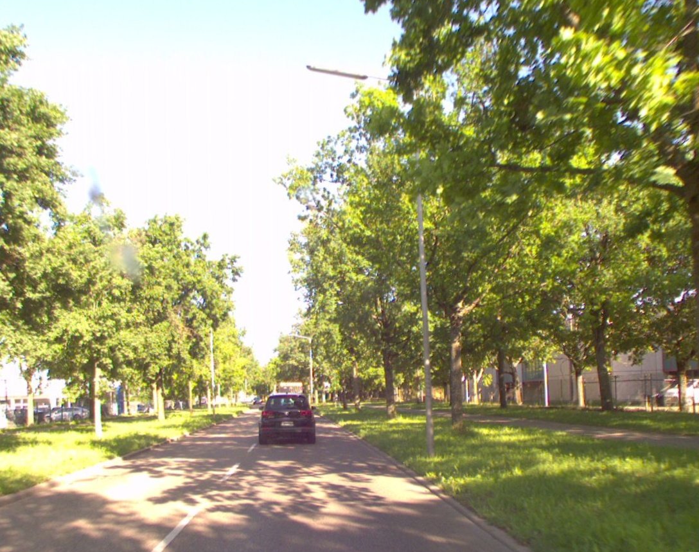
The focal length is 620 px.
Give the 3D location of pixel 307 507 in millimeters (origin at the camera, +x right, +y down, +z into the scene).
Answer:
(-591, 3119, 8144)

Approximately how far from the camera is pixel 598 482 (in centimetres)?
864

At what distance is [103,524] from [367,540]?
3513 mm

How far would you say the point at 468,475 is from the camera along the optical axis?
10044 millimetres

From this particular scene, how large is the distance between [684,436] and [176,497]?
508 inches

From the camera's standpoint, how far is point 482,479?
9.20m

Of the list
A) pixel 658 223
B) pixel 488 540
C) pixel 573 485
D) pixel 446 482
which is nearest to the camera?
pixel 488 540

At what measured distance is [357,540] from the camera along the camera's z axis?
248 inches

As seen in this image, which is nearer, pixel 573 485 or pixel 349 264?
pixel 573 485

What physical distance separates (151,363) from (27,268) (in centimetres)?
2656

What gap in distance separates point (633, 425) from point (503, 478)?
40.2 ft

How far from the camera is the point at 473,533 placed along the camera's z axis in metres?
6.62

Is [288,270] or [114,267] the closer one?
[114,267]

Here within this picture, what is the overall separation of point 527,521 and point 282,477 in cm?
591

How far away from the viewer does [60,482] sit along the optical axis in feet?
38.4

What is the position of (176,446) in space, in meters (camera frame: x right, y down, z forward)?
(-6.01, 5.75, 20.42)

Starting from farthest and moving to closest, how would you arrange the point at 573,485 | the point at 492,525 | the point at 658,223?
the point at 658,223, the point at 573,485, the point at 492,525

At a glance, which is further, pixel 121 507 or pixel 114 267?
pixel 114 267

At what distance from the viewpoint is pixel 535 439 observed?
15831 mm

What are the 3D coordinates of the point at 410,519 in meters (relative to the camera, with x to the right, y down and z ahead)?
(0.74, 2.93, 7.33)

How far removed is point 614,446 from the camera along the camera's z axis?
43.3ft

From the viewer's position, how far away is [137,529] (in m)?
6.92

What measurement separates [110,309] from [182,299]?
13558mm
